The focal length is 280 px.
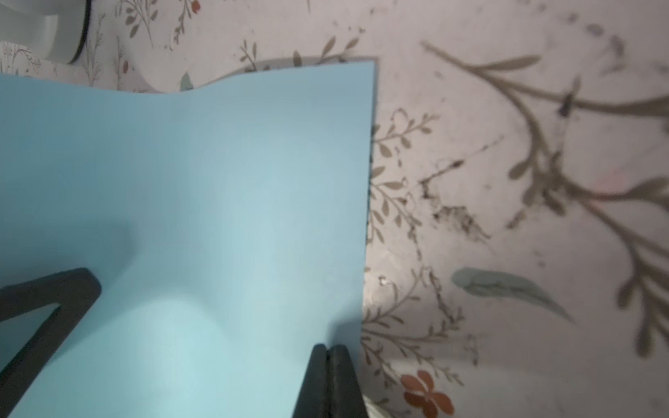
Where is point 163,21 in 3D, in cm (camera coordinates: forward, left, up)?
(13.1, 8.3, 8.5)

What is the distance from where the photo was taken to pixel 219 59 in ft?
0.368

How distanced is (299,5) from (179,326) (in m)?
0.136

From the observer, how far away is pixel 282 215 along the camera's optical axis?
0.098 meters

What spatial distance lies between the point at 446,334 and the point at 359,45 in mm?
80

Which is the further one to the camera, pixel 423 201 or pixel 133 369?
pixel 133 369

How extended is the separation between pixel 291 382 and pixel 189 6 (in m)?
0.153

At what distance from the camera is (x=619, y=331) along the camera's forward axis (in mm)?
56

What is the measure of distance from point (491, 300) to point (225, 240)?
9.3 centimetres

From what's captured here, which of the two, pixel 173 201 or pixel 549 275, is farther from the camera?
pixel 173 201

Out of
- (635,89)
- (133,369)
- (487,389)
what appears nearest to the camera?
(635,89)

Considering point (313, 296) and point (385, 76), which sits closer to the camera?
point (385, 76)

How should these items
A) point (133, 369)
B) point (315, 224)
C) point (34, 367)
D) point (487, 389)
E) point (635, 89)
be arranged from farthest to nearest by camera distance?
point (133, 369) → point (34, 367) → point (315, 224) → point (487, 389) → point (635, 89)

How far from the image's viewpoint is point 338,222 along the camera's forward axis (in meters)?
0.089

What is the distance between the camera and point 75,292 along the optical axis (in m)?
0.123

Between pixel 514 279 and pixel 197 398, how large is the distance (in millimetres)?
145

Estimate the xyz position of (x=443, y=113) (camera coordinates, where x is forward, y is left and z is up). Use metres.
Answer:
(0.069, -0.027, 0.023)

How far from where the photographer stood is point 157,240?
0.127 meters

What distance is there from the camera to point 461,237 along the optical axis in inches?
2.78

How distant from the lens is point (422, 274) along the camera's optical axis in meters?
0.078

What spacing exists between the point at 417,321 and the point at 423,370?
1.4 centimetres

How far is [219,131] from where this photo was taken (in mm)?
109

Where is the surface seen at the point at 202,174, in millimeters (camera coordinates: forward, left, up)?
(114, 55, 13)
